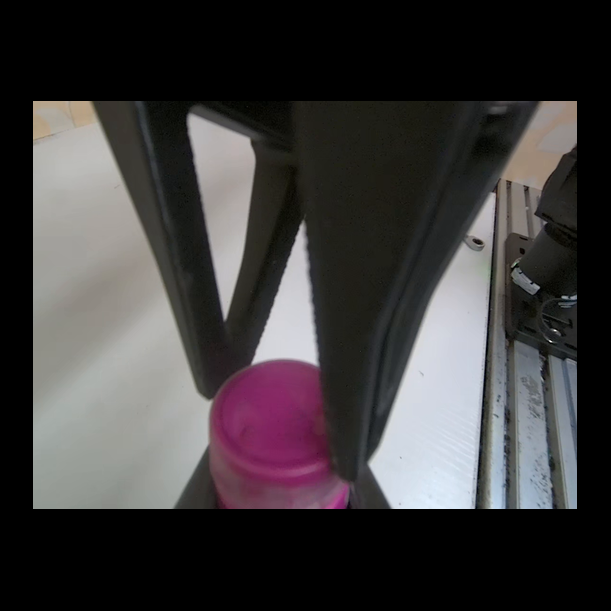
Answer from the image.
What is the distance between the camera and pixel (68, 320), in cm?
About 26.4 cm
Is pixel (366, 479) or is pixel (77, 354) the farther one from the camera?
Pixel (77, 354)
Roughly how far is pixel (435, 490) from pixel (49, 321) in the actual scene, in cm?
About 32.3 cm
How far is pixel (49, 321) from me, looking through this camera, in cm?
About 26.0 cm
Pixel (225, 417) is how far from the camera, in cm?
About 7.4 cm
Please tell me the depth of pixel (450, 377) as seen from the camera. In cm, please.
About 29.1 cm
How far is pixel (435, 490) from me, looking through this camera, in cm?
About 22.9 cm
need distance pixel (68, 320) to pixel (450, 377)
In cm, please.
About 33.4 cm
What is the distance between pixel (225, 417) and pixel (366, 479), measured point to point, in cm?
About 4.0 cm
